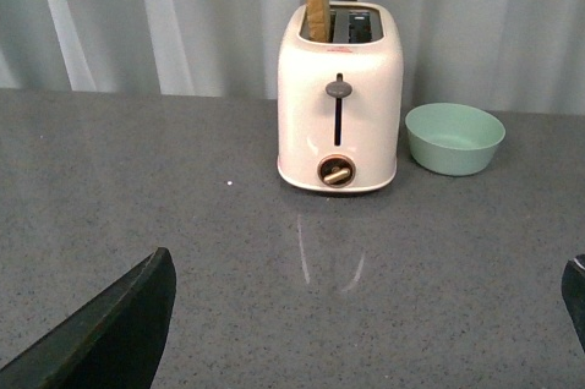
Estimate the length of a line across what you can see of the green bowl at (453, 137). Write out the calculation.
Actual size: about 11.3 cm
Opposite edges: (409, 139), (502, 139)
Size in the image = 502 - 409 = 93 px
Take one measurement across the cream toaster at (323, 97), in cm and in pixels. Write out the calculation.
Actual size: about 12.2 cm
Opposite edges: (278, 97), (400, 97)
Size in the image = 400 - 278 = 122 px
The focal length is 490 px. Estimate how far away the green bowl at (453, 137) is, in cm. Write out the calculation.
Distance = focal length * actual size / size in the image = 490 * 11.3 / 93 = 59.5 cm
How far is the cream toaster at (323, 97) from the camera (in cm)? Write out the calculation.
Distance = focal length * actual size / size in the image = 490 * 12.2 / 122 = 49.0 cm
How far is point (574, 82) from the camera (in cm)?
72.7
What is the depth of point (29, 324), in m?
0.39
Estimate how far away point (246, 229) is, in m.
0.50
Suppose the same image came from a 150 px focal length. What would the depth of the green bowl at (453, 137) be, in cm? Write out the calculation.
Distance = focal length * actual size / size in the image = 150 * 11.3 / 93 = 18.2 cm
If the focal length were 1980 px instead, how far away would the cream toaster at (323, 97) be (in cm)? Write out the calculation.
Distance = focal length * actual size / size in the image = 1980 * 12.2 / 122 = 198.0 cm
